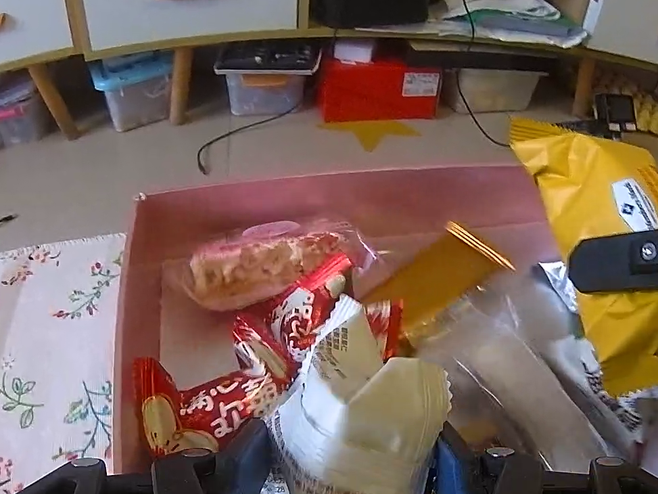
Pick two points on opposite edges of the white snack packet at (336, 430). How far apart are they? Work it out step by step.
True size: about 4.0 cm
Endpoints: (283, 401), (422, 478)
Size in the image = sqrt((422 - 283)^2 + (478 - 401)^2) = 159 px
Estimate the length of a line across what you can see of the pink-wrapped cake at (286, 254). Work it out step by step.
True size: about 9.1 cm
Endpoints: (178, 291), (356, 232)
Size in the image = sqrt((356 - 178)^2 + (291 - 232)^2) = 188 px
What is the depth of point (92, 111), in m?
0.874
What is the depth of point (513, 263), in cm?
26.8
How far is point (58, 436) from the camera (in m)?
0.189
